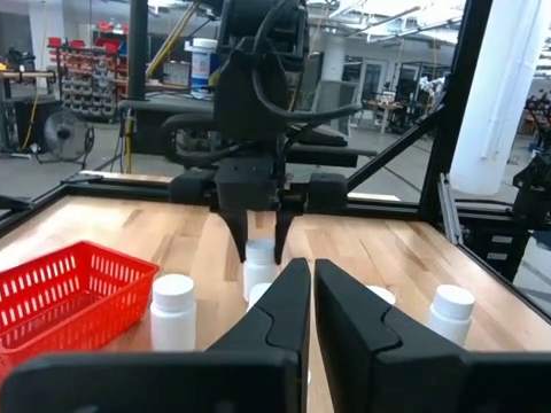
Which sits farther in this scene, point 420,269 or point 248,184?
point 420,269

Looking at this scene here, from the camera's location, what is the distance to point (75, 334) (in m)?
0.34

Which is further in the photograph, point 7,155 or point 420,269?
point 7,155

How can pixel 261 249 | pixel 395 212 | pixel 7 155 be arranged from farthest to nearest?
pixel 7 155 → pixel 395 212 → pixel 261 249

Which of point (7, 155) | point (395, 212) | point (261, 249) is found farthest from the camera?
point (7, 155)

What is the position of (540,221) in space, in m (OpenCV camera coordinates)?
(0.675, 0.040, 0.933)

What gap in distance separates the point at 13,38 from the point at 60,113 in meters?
1.03

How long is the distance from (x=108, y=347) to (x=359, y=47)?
4103 mm

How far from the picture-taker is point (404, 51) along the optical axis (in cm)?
388.5

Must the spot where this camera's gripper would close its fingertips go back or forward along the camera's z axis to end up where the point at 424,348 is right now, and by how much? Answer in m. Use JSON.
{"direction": "back", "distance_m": 0.051}

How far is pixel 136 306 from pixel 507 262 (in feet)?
3.13

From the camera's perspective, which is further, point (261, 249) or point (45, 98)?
point (45, 98)

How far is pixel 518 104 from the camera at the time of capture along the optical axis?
3216mm

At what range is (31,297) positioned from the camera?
1.336 feet

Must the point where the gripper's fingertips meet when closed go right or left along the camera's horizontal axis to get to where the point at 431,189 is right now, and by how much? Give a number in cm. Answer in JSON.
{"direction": "right", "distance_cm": 33.1}

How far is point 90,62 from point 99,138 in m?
0.70

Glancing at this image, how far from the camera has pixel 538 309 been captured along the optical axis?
56.1 centimetres

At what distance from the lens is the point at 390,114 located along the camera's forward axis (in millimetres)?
3953

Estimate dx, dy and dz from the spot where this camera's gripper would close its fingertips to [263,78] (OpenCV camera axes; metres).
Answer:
(-0.020, -0.116, 0.170)

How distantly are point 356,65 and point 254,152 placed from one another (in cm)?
402.0

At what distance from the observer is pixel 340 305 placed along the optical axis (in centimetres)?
7.5

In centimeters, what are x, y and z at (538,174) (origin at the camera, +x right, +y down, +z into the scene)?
(64.1, -7.7, 89.1)

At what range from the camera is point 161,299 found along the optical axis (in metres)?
0.32

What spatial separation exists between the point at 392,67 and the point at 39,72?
3484 mm

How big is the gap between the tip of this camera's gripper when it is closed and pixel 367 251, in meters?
0.60

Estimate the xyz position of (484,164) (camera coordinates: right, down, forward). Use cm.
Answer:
(194.5, -38.8, 341.8)

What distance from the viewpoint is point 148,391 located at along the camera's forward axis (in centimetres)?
3.6
